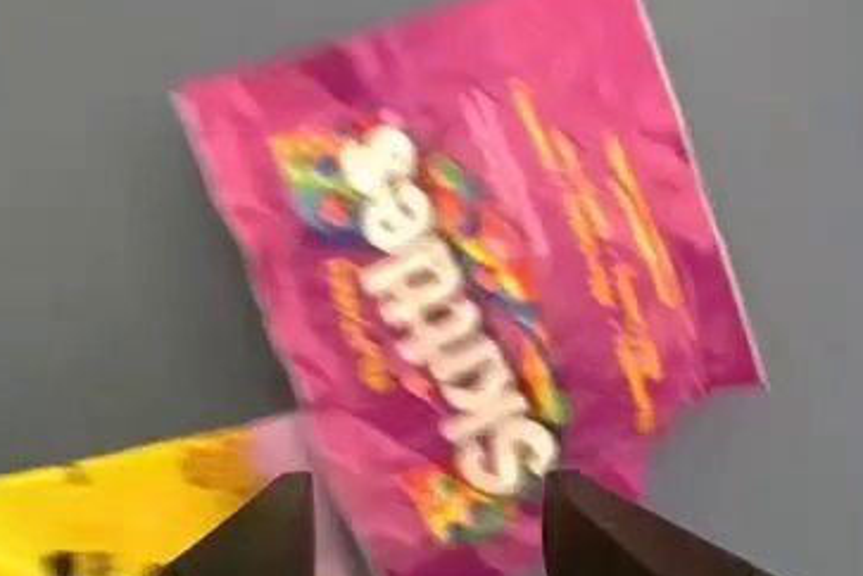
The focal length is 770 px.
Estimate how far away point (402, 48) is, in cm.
11.4
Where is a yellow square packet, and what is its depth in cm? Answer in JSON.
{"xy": [43, 565], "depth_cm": 10.8}
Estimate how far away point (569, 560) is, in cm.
9.4
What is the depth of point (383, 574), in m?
0.115
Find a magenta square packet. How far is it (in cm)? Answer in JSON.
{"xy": [483, 298], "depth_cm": 11.6}
